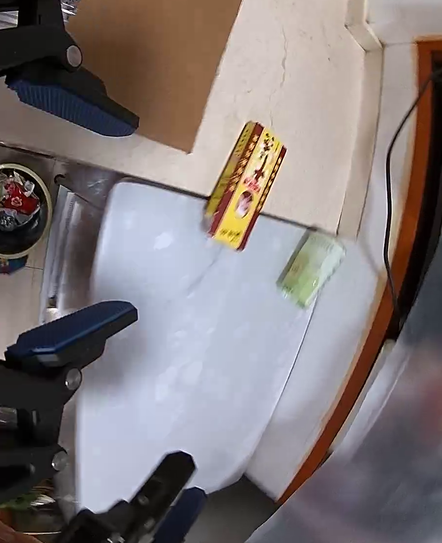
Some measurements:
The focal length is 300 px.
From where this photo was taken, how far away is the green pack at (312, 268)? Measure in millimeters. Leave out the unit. 469
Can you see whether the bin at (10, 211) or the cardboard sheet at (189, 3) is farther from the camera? bin
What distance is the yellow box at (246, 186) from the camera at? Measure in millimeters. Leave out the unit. 361
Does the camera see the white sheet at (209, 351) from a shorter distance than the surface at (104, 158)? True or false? false
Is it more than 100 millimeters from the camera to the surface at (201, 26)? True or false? true
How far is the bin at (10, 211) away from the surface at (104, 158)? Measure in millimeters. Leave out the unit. 796
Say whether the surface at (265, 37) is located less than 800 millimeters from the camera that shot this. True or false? true
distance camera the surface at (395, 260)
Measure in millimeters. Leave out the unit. 463
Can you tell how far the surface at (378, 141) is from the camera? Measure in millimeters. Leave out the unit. 491
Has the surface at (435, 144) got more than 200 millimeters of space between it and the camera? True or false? true
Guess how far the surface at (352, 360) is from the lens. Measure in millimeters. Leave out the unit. 518
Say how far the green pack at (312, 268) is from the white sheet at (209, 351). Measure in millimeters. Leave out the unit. 206
